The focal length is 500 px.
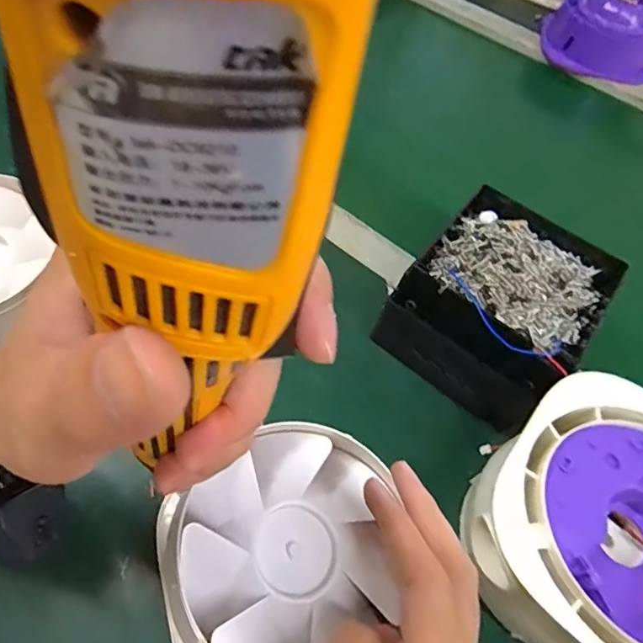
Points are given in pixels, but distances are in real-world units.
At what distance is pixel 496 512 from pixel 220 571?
0.138 m

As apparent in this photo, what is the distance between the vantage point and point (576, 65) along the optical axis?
66.5cm

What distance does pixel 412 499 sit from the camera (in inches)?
9.77

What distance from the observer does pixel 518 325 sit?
0.366m

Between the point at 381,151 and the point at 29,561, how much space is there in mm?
753

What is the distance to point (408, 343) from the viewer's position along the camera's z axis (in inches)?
14.88

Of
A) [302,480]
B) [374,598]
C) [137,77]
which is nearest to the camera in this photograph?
[137,77]

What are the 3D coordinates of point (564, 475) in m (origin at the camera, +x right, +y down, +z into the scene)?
(0.120, 0.076, 0.287)

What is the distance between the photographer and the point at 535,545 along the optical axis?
0.270 meters

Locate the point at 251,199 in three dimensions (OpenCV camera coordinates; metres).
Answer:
(-0.009, -0.015, 0.060)

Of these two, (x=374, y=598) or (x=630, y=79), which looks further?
(x=630, y=79)

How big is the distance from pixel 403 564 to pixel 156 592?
0.580ft

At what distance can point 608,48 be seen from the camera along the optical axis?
25.34 inches

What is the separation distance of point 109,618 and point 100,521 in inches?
2.09

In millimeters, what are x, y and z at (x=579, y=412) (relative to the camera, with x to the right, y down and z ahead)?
(136, 47, 304)

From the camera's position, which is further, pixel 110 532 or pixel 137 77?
pixel 110 532

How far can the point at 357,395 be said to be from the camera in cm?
39.2

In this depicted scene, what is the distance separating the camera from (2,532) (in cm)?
28.3

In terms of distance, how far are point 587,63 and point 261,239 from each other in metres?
0.747

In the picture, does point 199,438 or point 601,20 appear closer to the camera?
point 199,438

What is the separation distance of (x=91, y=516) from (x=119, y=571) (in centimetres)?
3.7

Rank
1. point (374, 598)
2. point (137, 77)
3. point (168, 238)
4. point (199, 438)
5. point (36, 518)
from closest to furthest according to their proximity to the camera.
point (137, 77)
point (168, 238)
point (199, 438)
point (374, 598)
point (36, 518)

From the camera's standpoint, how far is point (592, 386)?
31.2 centimetres
